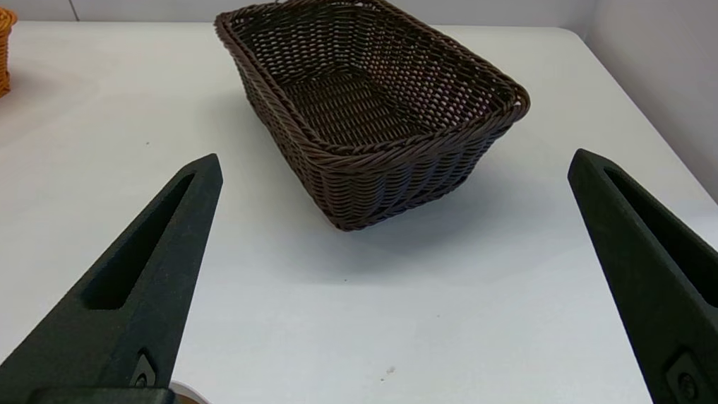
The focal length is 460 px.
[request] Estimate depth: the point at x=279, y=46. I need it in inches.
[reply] I'd say 20.9 inches.
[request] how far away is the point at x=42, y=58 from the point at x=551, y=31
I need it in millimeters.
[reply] Roughly 816 millimeters in a straight line.
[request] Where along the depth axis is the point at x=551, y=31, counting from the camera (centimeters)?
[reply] 75.8 centimeters.
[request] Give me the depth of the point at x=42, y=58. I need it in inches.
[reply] Looks like 24.9 inches.
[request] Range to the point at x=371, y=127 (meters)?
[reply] That's 0.499 meters.
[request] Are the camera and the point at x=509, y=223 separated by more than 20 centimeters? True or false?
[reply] true
